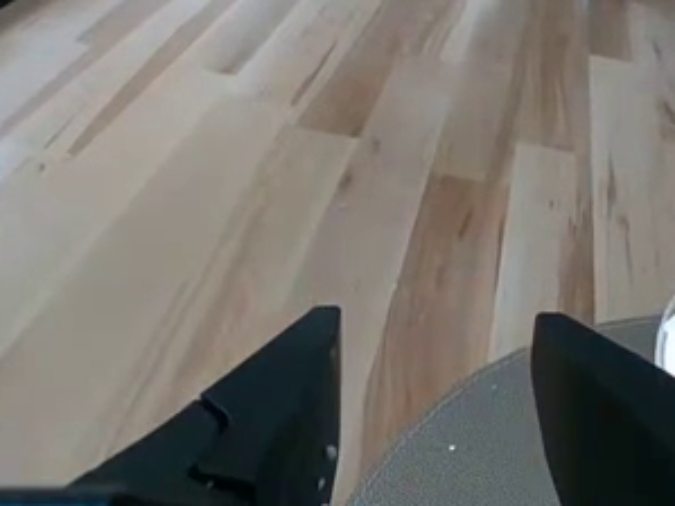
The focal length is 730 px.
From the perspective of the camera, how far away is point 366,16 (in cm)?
54.6

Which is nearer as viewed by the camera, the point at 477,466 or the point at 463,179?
the point at 477,466

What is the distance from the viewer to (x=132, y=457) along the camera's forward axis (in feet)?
0.214

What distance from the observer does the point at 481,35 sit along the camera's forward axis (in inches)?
21.03

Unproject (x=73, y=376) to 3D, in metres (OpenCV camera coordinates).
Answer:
(-0.098, 0.046, 0.281)

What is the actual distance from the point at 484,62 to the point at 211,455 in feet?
1.548

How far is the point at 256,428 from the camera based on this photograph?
70 mm

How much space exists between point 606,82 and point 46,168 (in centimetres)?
35.8

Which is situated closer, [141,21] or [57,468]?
[57,468]

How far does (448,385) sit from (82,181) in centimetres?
20.9

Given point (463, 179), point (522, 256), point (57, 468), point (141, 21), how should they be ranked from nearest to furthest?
point (57, 468) < point (522, 256) < point (463, 179) < point (141, 21)

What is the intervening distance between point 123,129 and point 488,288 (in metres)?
0.220

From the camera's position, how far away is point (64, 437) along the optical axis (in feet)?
0.854

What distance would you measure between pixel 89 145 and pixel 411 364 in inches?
8.57

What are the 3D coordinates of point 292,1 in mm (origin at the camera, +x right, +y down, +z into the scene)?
(-34, -194, 559)

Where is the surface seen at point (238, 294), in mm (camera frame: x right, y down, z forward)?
(-42, 17, 316)

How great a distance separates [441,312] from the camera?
31.3 centimetres

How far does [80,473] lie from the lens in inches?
9.85

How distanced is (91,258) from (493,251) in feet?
0.600

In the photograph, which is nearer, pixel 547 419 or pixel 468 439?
pixel 547 419

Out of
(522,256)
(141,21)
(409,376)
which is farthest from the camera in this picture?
(141,21)

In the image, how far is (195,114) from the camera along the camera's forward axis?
0.425 m

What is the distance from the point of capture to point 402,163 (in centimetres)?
39.8
